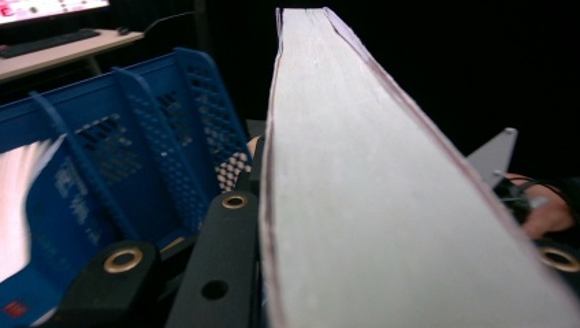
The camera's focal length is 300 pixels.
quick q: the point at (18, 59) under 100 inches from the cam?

yep

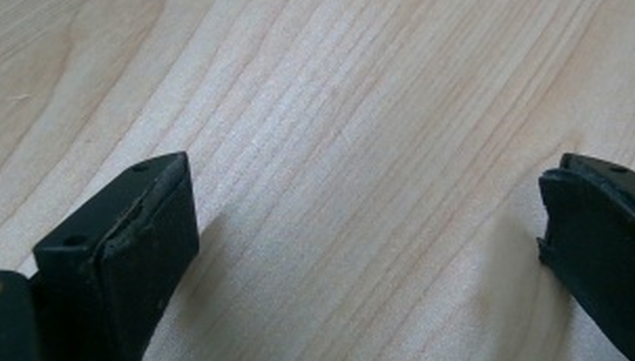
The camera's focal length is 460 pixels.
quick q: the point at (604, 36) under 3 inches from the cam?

nope

